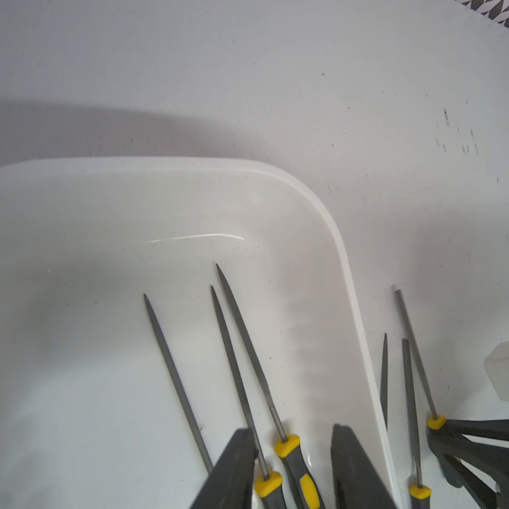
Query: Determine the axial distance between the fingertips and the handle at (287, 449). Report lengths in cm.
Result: Estimated 5.6 cm.
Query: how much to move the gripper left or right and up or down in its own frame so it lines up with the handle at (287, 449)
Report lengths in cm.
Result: It's 1.1 cm right and 10.0 cm down.
